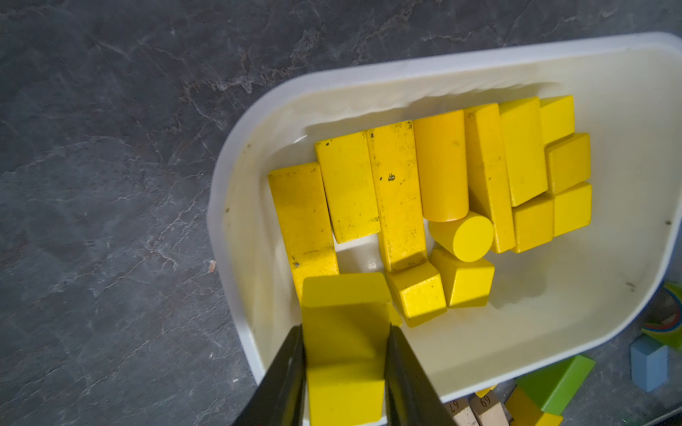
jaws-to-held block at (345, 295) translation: 0.000 m to the right, then 0.026 m up, then 0.002 m back.
